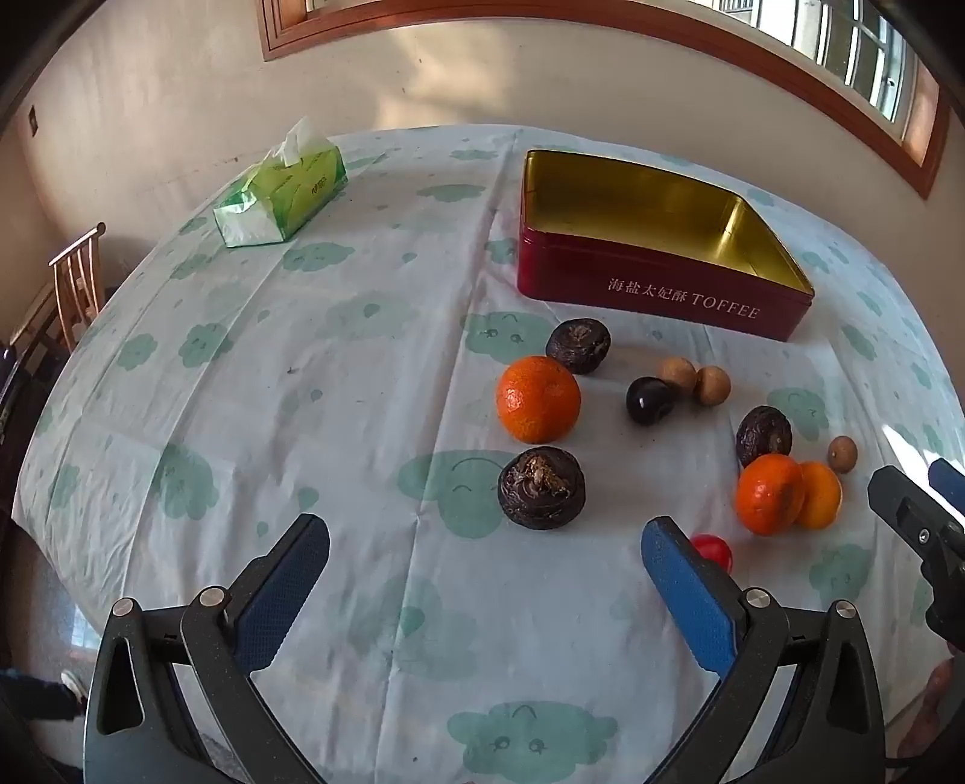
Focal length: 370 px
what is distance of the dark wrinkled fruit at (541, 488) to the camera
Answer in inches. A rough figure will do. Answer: 6
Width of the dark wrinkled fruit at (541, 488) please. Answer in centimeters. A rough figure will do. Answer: 4
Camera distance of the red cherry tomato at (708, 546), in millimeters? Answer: 128
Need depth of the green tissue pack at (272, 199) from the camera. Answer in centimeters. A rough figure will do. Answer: 26
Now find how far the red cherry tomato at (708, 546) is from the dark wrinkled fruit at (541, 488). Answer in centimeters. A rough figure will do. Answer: 8
